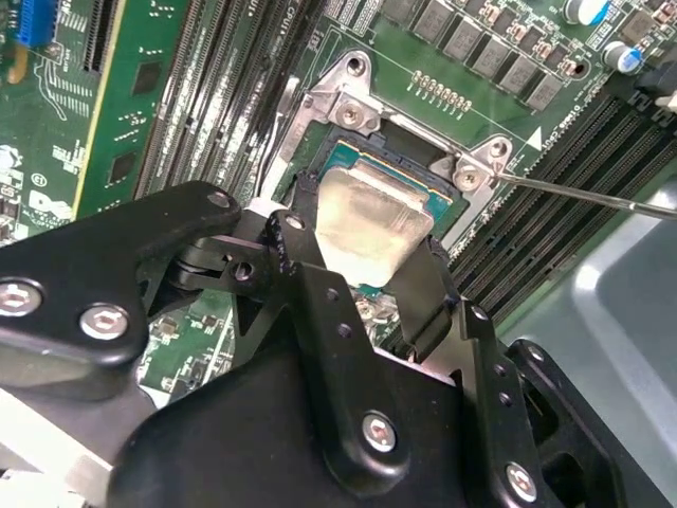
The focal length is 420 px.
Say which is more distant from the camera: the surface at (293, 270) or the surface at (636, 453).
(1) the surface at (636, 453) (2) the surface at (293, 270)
1
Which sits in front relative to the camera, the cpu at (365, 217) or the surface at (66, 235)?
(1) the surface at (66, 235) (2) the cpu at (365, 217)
1
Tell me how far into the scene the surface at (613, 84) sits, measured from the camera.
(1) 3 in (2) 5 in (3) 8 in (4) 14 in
2
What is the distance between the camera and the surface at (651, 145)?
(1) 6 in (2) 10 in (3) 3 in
1
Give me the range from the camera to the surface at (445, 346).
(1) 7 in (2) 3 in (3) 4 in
3
